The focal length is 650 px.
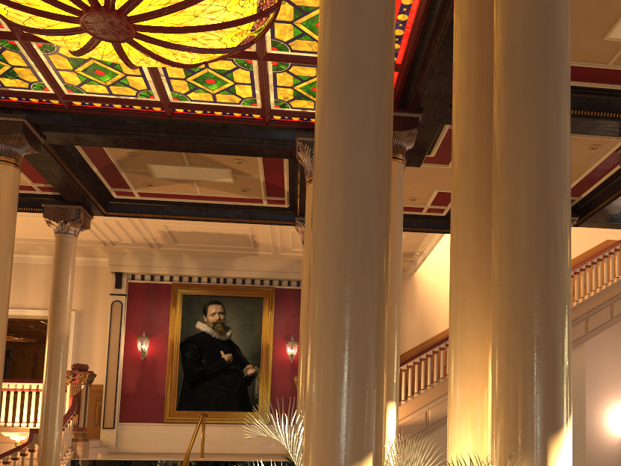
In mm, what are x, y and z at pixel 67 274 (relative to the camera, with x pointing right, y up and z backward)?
(-4139, -751, -11663)

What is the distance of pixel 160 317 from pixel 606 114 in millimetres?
11612

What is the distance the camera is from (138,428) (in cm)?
1556

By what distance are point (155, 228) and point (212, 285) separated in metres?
2.72

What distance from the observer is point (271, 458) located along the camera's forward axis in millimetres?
12862

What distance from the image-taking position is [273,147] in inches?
365

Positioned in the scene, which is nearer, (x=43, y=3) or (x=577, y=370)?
(x=43, y=3)

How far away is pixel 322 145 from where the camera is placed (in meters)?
2.93

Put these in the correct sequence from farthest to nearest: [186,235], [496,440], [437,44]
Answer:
[186,235] > [437,44] > [496,440]

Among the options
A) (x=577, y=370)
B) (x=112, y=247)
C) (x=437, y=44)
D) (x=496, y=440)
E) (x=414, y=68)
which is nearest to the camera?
(x=496, y=440)

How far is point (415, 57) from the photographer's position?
7.54 meters

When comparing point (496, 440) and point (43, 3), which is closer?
point (496, 440)

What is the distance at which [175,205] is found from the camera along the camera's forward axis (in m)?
12.4

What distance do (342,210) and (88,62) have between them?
6.20 metres

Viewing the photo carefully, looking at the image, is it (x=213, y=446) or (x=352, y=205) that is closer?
(x=352, y=205)

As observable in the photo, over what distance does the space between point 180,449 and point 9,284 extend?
8.27 meters

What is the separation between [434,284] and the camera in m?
17.0

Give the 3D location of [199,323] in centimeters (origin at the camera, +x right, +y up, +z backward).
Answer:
(-273, -225, -1632)

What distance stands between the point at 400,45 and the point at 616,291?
8554 mm

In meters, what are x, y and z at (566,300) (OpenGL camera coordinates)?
(1.11, -0.28, -2.72)

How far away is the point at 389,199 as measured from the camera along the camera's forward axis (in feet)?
9.53

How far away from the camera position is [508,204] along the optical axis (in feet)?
9.44

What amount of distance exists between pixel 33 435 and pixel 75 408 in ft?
3.92
